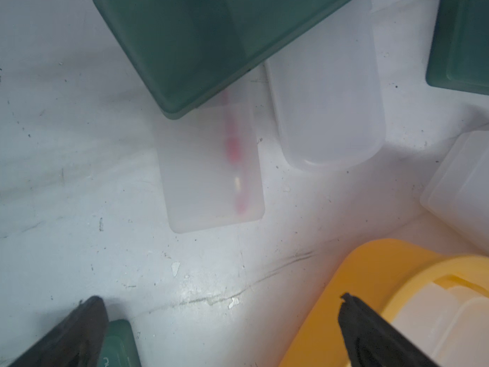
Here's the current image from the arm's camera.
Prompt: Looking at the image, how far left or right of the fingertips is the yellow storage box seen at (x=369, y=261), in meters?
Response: 0.096 meters right

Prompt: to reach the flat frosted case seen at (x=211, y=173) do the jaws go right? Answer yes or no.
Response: no

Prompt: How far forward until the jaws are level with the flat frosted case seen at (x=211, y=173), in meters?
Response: 0.101 meters

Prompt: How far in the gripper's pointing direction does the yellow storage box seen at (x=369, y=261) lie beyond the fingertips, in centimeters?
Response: 5.6 centimeters

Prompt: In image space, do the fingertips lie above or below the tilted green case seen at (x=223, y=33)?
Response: below

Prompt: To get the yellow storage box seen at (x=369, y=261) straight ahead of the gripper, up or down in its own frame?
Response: down

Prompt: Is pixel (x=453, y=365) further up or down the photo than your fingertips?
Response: down

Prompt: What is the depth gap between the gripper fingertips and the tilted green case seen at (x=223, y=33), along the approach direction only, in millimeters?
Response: 84 millimeters

